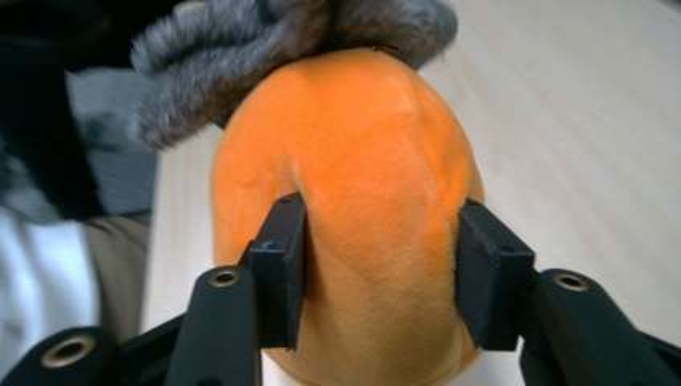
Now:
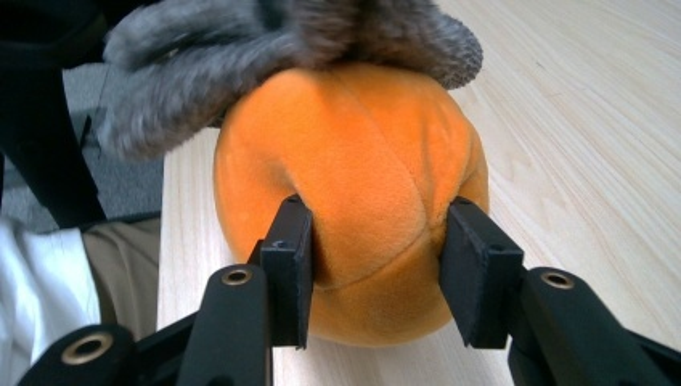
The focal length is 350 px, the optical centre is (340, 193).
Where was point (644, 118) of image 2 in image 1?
[632, 116]
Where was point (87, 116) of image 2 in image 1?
[96, 121]
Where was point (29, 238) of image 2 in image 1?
[32, 229]
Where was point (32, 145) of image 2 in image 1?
[39, 141]
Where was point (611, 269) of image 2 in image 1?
[592, 258]
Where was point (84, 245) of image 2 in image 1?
[85, 237]
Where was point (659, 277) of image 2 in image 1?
[639, 266]
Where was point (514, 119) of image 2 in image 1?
[503, 117]
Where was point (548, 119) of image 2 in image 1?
[536, 117]
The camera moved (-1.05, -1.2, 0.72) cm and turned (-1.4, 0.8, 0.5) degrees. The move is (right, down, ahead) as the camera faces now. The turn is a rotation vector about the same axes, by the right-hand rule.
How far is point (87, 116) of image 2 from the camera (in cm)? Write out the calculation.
Same point in image 1: (96, 121)
Lens distortion: small
Corrected for the turn = (96, 121) rotated by (1.4, -0.8, -0.5) degrees = (87, 113)
Shift in y = 113 − 116 = -3 px, too small to triangulate
Estimated depth ≈ 122.7 cm
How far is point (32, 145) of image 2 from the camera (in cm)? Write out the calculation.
Same point in image 1: (39, 141)
Lens distortion: small
Corrected for the turn = (39, 141) rotated by (1.4, -0.8, -0.5) degrees = (29, 134)
Shift in y = 134 − 145 = -11 px
Pixels from centre = 134 − 193 = -59 px
Depth = (focal length × move down − pixels from centre × move ahead) ÷ shift = (350 × (-1.2) − (-59) × 0.72) ÷ (-11) = (-420 − (-42.48)) ÷ (-11) = -377.52 ÷ (-11) = 34.3 cm
